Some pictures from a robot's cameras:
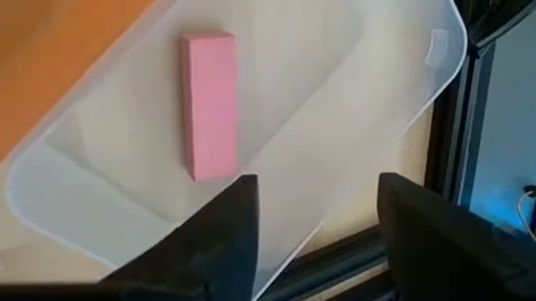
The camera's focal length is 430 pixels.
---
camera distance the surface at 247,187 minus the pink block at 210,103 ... -120 mm
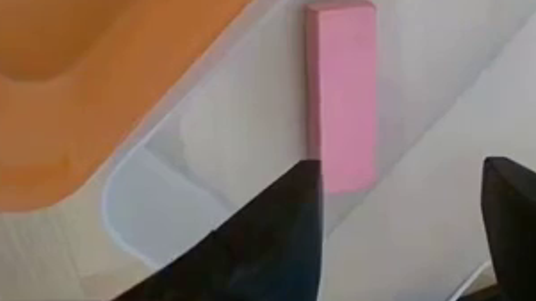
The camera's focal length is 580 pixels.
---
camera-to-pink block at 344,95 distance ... 220 mm
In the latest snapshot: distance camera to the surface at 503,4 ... 241 mm
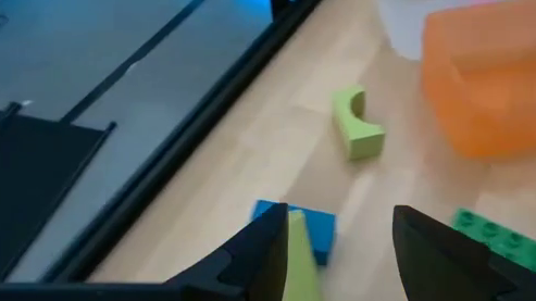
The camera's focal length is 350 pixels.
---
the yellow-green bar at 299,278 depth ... 215 mm
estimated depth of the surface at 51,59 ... 1935 mm
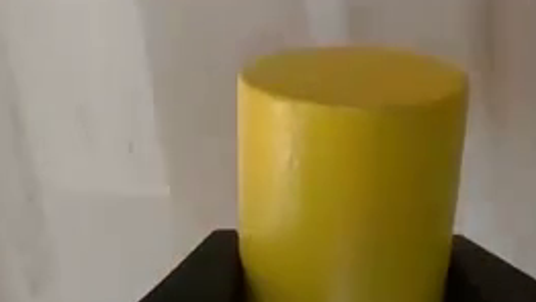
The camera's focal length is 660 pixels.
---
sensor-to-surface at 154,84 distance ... 195 mm
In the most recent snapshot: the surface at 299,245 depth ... 82 mm
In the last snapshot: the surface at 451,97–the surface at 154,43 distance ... 126 mm
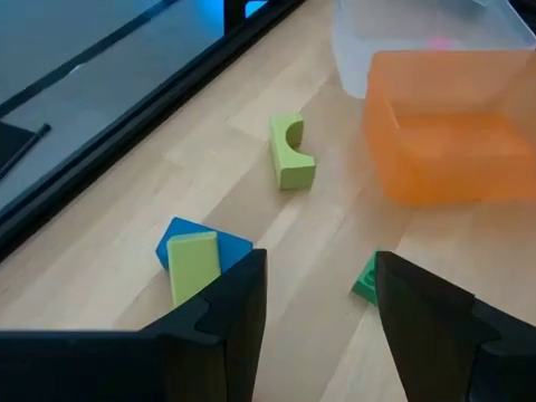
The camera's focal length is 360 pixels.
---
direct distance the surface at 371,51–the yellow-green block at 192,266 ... 257 mm
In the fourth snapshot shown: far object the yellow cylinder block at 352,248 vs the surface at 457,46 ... the surface at 457,46
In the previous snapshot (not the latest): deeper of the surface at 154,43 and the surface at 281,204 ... the surface at 154,43
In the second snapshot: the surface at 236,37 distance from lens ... 146 mm
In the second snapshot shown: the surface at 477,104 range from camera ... 258 mm
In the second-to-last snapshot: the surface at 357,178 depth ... 78 mm
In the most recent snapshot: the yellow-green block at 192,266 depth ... 216 mm
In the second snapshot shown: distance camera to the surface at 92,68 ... 203 mm
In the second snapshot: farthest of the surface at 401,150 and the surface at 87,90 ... the surface at 401,150
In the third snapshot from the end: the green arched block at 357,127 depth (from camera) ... 289 mm
